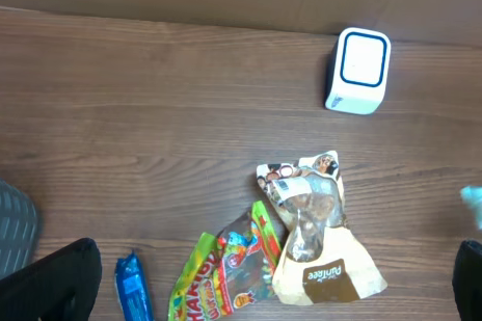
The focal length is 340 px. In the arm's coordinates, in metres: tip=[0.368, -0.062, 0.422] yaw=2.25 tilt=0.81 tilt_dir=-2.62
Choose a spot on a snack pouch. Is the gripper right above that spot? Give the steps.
Snack pouch: at (326, 272)
Spot straight below the gripper: (224, 259)
Offset right in the image ≈ 0.143 m
Offset up in the image ≈ -0.017 m
Image right, in the arm's axes = (cos(yaw), sin(yaw)) = (cos(2.25), sin(2.25)) = (-0.628, 0.778)
Image up, in the arm's axes = (-sin(yaw), cos(yaw)) = (-0.778, -0.628)
Move = offset right × image right + offset up × image up = 0.143 × (-0.628, 0.778) + (-0.017) × (-0.778, -0.628) = (-0.077, 0.122) m
New position = tip + move = (0.368, -0.062) + (-0.077, 0.122) = (0.291, 0.060) m
Length of the move = √((-0.077)² + 0.122²) = 0.144 m
Lined up (within 0.02 m)? 0.144 ≥ 0.02, so no
